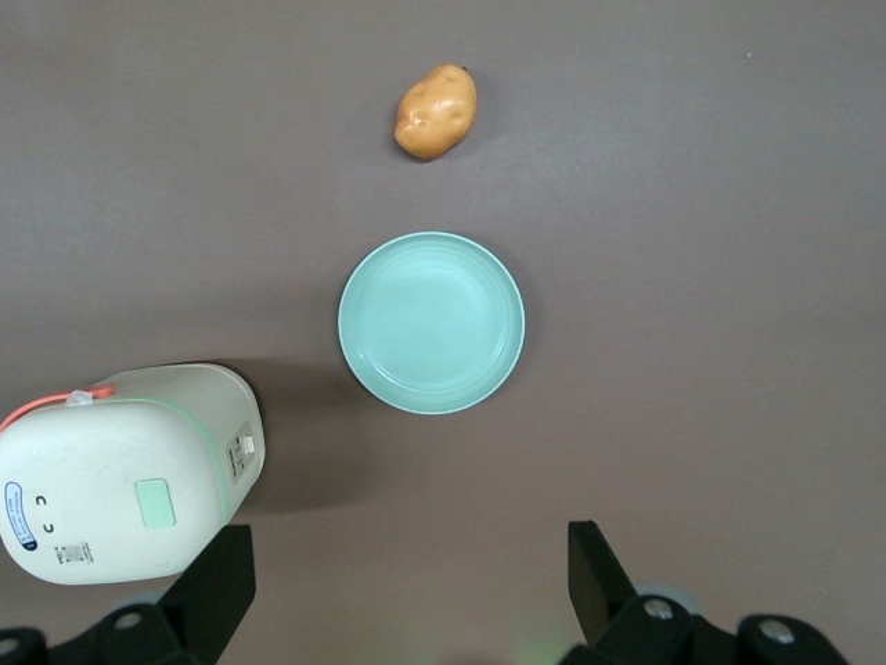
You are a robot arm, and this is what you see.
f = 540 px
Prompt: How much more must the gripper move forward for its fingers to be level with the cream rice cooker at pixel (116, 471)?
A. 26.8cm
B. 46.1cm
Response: A

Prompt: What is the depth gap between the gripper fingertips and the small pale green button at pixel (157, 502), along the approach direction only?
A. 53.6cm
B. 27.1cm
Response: B

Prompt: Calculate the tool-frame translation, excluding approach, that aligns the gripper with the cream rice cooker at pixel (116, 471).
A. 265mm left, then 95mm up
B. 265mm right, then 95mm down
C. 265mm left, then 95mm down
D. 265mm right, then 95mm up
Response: C

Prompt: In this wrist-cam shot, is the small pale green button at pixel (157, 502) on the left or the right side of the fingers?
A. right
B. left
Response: B

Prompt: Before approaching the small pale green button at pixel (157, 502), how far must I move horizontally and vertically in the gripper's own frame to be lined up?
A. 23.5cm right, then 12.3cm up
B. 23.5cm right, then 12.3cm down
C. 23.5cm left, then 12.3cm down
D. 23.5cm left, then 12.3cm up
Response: C

